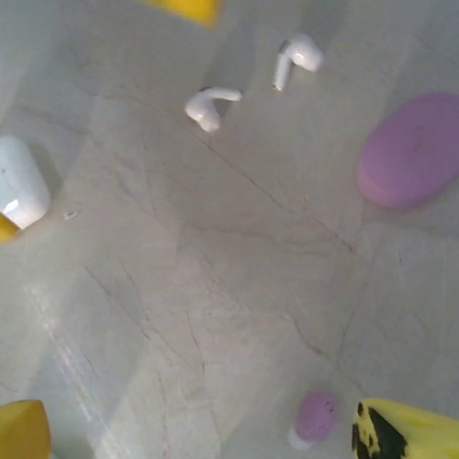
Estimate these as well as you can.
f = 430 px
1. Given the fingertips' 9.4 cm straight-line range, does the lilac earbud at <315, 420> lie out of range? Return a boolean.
True
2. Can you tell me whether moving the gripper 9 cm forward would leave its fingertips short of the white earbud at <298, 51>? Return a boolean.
True
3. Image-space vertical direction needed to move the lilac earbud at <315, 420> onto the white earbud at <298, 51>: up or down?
Up
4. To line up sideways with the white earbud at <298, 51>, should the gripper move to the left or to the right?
Right
